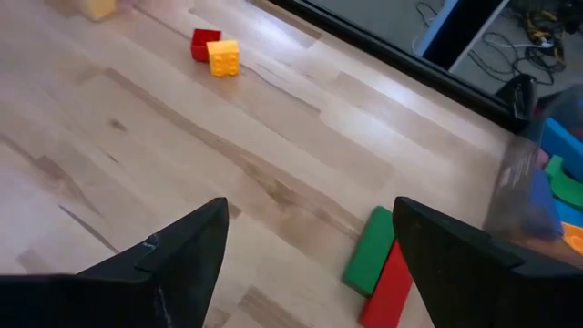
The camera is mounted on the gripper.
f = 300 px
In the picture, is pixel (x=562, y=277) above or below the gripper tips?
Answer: below
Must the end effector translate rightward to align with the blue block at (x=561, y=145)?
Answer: yes
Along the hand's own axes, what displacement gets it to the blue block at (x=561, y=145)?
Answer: right 10.6 inches, then down 1.4 inches, then forward 7.7 inches
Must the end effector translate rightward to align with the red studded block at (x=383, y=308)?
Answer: yes
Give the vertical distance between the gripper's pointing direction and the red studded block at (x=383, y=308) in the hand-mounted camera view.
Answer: down 5.0 inches
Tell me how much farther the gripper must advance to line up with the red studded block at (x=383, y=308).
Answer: ~3.0 inches
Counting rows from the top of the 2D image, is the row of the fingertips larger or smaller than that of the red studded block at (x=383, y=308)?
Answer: smaller
